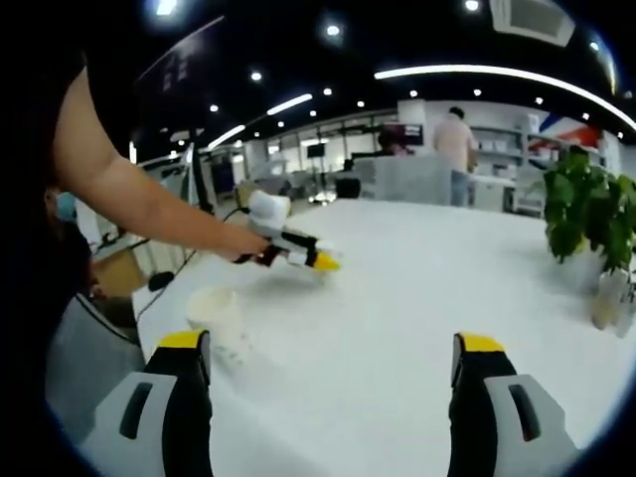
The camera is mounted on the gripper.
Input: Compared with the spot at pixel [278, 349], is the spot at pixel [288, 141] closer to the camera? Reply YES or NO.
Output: NO
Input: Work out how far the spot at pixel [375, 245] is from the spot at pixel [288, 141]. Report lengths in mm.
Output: 5674 millimetres
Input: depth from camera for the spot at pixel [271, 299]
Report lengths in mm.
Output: 395 millimetres
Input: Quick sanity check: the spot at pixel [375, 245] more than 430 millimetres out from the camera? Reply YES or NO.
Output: YES
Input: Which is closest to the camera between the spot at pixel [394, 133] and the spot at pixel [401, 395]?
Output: The spot at pixel [401, 395]
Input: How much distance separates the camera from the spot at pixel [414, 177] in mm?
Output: 1018 millimetres
